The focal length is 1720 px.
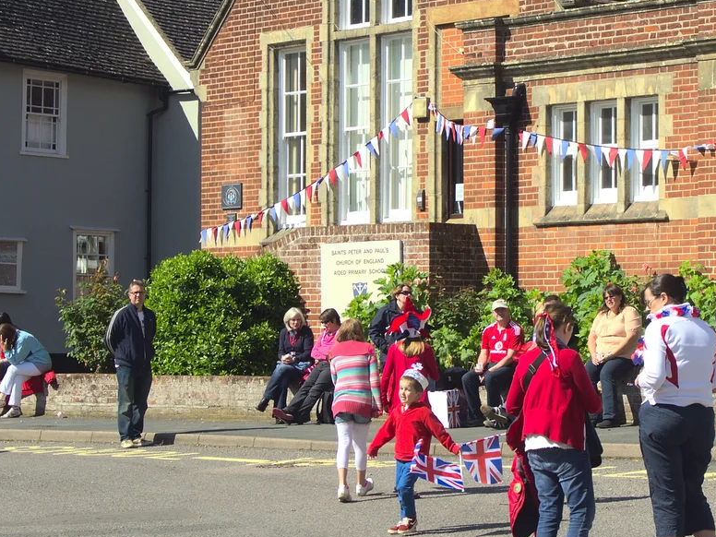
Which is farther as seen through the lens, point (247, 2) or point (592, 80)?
point (247, 2)

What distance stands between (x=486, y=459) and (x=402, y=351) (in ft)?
3.78

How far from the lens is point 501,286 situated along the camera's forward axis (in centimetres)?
2326

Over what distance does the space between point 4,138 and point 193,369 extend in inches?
508

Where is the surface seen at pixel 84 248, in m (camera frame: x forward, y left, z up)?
(37.53, 5.88, 0.43)

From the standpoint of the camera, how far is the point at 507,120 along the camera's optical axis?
23990mm

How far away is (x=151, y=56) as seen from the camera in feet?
129

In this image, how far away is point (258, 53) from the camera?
29.5m

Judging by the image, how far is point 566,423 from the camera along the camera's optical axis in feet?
31.6

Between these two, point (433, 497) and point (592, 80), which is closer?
point (433, 497)

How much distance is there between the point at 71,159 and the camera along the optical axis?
37116mm

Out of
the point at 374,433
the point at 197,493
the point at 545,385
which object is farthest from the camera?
the point at 374,433

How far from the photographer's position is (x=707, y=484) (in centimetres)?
1383

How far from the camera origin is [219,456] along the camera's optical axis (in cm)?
1859

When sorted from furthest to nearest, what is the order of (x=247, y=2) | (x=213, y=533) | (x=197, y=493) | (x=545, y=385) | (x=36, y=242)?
(x=36, y=242)
(x=247, y=2)
(x=197, y=493)
(x=213, y=533)
(x=545, y=385)

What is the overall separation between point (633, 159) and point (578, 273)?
169 cm

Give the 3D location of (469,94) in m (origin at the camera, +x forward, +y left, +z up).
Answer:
(24.41, -1.58, 2.48)

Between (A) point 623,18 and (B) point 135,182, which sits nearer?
(A) point 623,18

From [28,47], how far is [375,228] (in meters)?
14.1

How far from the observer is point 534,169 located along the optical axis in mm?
23996

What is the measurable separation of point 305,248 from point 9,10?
14.0 m

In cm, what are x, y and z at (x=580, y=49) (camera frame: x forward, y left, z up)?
(2318, -303, 299)

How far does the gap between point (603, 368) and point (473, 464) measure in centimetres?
620
